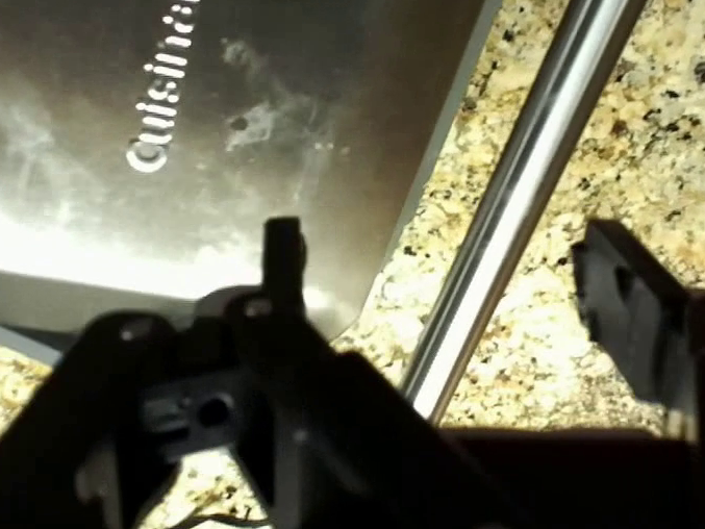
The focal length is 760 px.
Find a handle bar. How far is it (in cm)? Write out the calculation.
Pixel: (562, 84)
Edges: (528, 97), (585, 124)
Apparent size = √((585 − 528)² + (124 − 97)²) = 63 px
Actual size ≈ 2.1 cm
Distance from the camera = focal length × actual size ÷ apparent size = 760 × 2.1 ÷ 63 = 25.3 cm
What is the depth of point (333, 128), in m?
0.282
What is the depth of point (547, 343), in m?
0.538
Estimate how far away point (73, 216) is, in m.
0.277
